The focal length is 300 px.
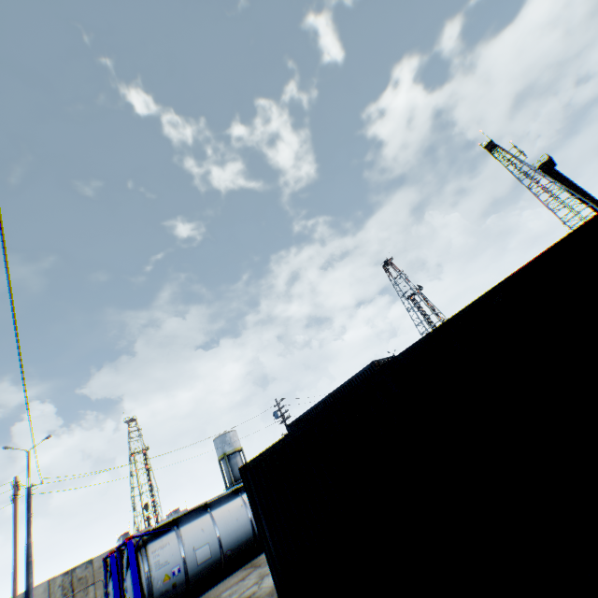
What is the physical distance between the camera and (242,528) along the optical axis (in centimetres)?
1374

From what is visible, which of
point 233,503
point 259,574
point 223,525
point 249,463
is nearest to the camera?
point 249,463

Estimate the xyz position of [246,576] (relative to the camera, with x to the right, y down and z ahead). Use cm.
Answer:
(-194, 1022, 1099)

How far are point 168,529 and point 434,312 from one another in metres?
65.7

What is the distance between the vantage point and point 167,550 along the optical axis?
1199 centimetres

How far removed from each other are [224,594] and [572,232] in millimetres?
13930

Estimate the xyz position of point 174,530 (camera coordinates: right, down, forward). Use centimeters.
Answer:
(-528, 979, 1266)

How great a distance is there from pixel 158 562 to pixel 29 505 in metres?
9.95

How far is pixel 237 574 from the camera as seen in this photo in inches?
477

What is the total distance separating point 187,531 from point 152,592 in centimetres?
205

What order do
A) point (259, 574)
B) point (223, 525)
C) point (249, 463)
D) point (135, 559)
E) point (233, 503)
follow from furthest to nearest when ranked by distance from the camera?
1. point (233, 503)
2. point (223, 525)
3. point (135, 559)
4. point (259, 574)
5. point (249, 463)

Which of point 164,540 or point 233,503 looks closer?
point 164,540

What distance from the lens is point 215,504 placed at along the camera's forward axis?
46.4 feet

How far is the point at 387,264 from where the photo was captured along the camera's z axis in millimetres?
77812

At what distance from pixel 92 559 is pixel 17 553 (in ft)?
20.2

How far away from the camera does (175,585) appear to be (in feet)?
37.9

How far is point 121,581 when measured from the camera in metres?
12.7

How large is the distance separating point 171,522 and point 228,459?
3962 centimetres

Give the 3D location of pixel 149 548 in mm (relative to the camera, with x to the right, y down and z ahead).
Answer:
(-5915, 9883, 11867)

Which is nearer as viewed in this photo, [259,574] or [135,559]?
[259,574]

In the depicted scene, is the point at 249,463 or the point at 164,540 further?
the point at 164,540

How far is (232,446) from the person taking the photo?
1943 inches

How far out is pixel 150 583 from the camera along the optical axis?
11.2 meters
